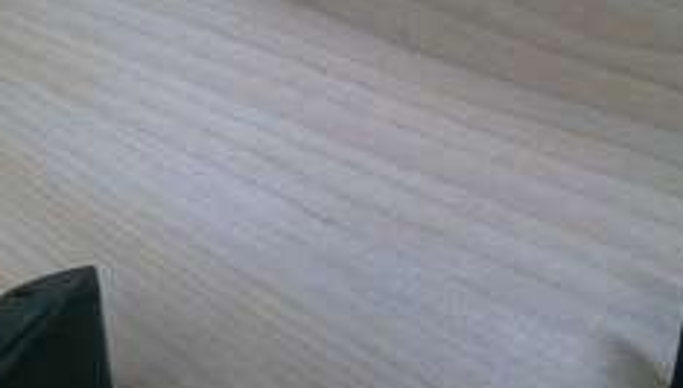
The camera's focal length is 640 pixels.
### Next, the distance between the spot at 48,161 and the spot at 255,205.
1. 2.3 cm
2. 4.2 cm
2.

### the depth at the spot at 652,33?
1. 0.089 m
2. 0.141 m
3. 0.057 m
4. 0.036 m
2.

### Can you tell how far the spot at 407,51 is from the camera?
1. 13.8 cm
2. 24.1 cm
1.

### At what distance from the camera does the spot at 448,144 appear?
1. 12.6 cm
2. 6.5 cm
1.

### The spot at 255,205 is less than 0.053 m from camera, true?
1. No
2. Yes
1.

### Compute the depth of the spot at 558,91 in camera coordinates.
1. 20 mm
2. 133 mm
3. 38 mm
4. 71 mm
2.

